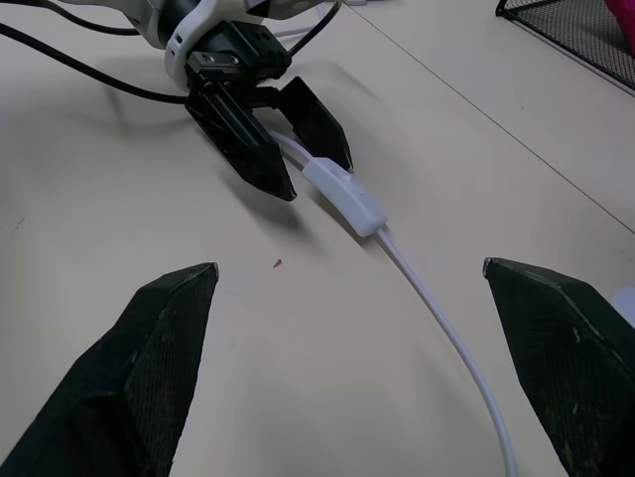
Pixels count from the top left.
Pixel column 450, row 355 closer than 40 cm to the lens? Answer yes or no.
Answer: Yes.
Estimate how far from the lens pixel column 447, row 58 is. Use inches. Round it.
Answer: 15 in.
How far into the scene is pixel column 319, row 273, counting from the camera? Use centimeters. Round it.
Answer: 22 cm.
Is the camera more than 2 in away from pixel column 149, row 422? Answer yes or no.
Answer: Yes.
